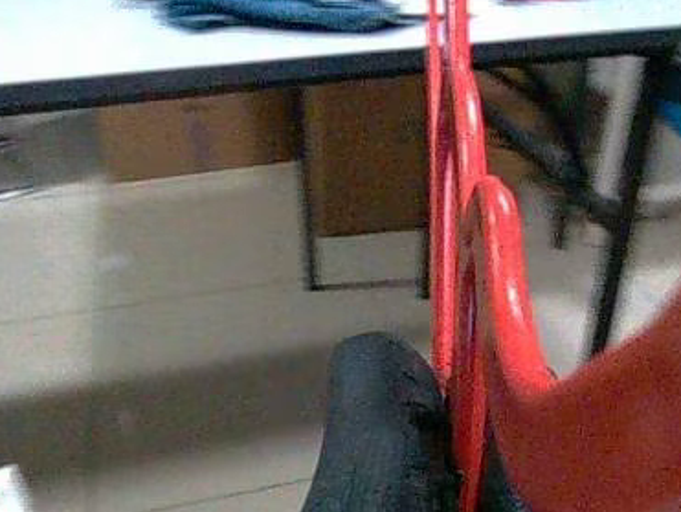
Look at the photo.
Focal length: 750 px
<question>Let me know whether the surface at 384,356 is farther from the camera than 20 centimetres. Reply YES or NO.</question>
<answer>NO.</answer>
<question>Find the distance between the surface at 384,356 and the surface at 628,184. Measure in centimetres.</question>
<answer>72.9 centimetres.</answer>
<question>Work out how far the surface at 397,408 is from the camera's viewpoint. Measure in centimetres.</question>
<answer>7.7 centimetres.</answer>
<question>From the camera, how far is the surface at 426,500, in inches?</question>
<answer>2.6 inches.</answer>
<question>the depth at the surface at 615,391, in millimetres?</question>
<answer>60 millimetres.</answer>
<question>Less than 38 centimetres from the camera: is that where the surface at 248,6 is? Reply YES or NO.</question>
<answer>NO.</answer>
